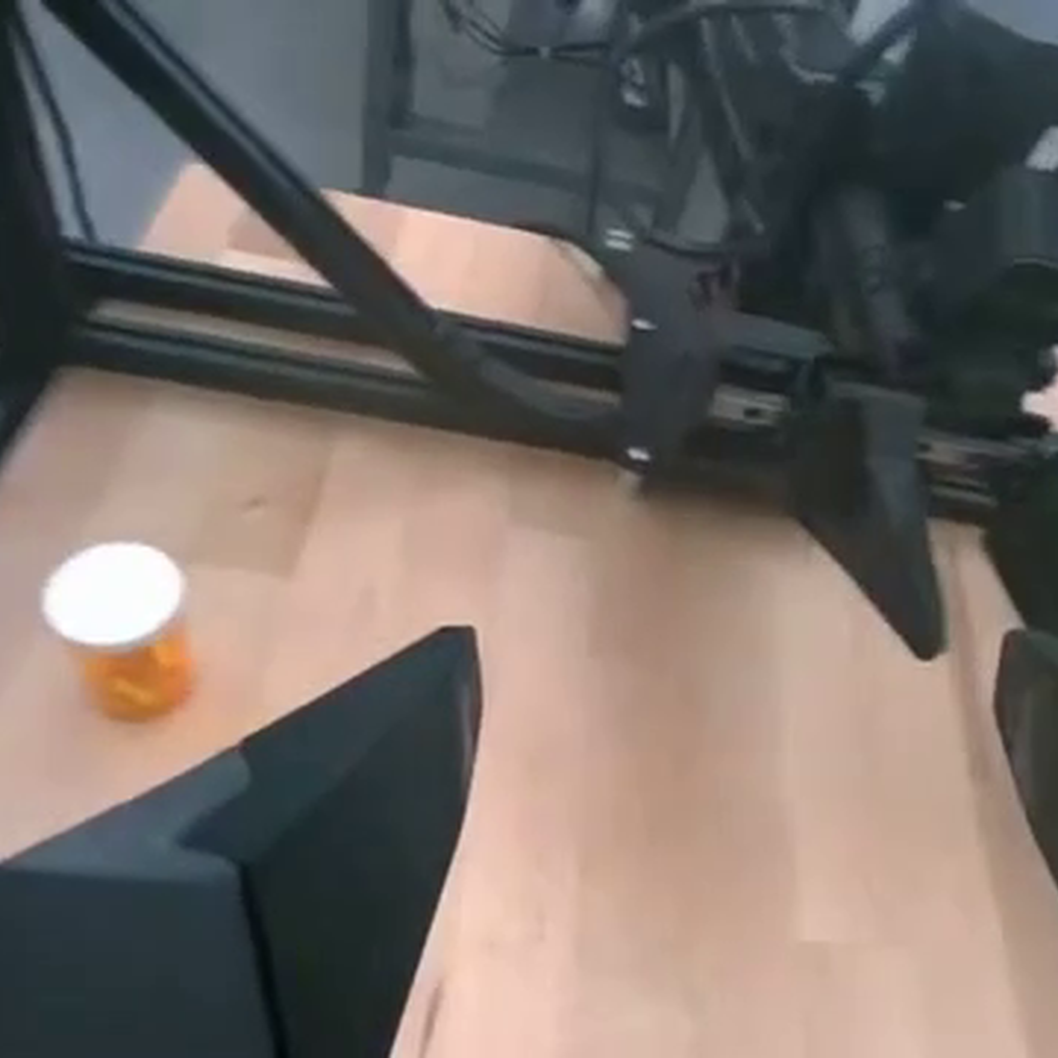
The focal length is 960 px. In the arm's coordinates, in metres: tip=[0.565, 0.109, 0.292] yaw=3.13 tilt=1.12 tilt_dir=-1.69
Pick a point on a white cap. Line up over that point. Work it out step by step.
White cap: at (116, 586)
Spot straight below the gripper: below the picture
Offset right in the picture ≈ -0.161 m
Offset up in the picture ≈ 0.157 m
Picture right, in the arm's axes = (cos(yaw), sin(yaw)) = (cos(3.13), sin(3.13)) = (-1.000, 0.012)
Picture up, in the arm's axes = (-sin(yaw), cos(yaw)) = (-0.012, -1.000)
Move = offset right · picture right + offset up · picture up = -0.161 · (-1.000, 0.012) + 0.157 · (-0.012, -1.000) = (0.159, -0.159) m
New position = tip + move = (0.565, 0.109) + (0.159, -0.159) = (0.724, -0.050) m
Length of the move = √(0.159² + (-0.159)²) = 0.225 m
Lined up before the move (within 0.02 m)? 0.225 ≥ 0.02, so no
